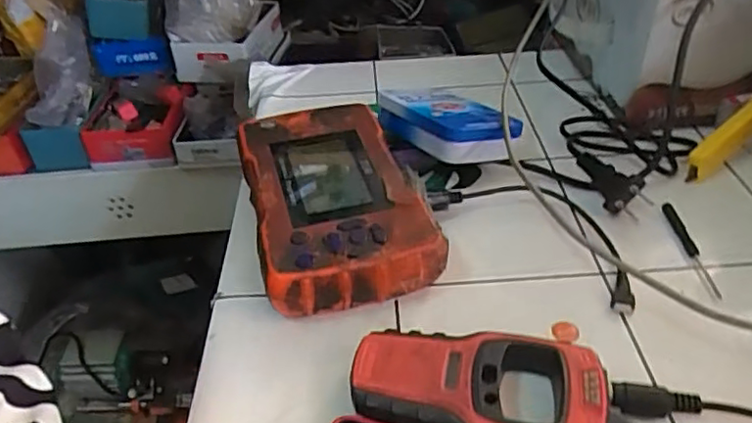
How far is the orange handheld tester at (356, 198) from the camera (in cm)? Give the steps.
Edges: (326, 107), (364, 305)
Physical size across the line of sight: about 12.6 cm
Size in the image = sqrt((364 - 326)^2 + (305 - 107)^2) = 202 px
Focal length: about 620 px
Depth = focal length * physical size / size in the image = 620 * 12.6 / 202 = 38.7 cm
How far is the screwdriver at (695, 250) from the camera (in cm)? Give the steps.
Edges: (664, 202), (721, 300)
Physical size across the line of sight: about 6.6 cm
Size in the image = sqrt((721 - 664)^2 + (300 - 202)^2) = 113 px
Depth = focal length * physical size / size in the image = 620 * 6.6 / 113 = 36.2 cm
